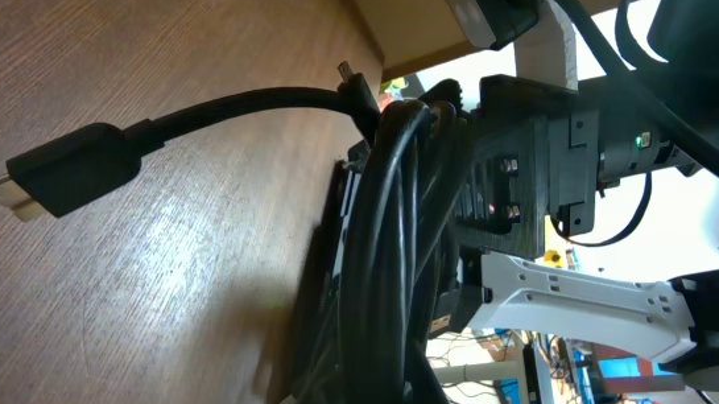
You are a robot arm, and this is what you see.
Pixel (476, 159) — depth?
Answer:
17.5 cm
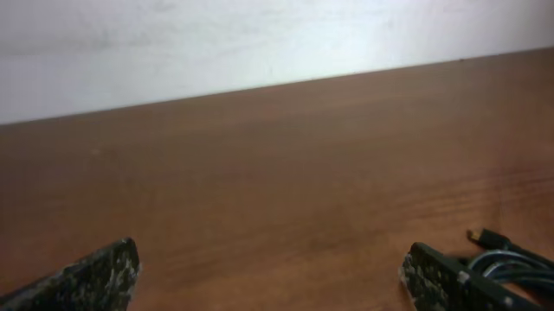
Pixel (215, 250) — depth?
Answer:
27.5 cm
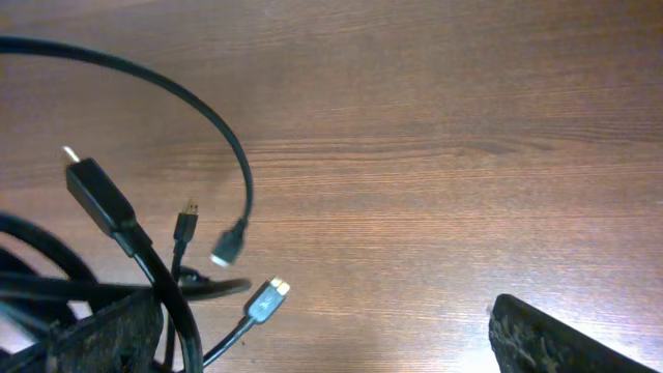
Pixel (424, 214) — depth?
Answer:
38.6 cm
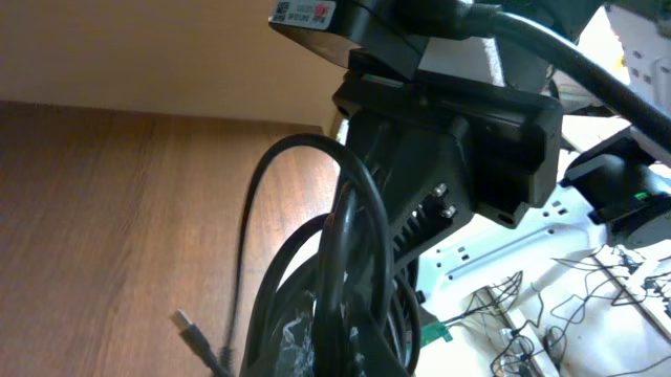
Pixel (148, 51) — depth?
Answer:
68.1 cm
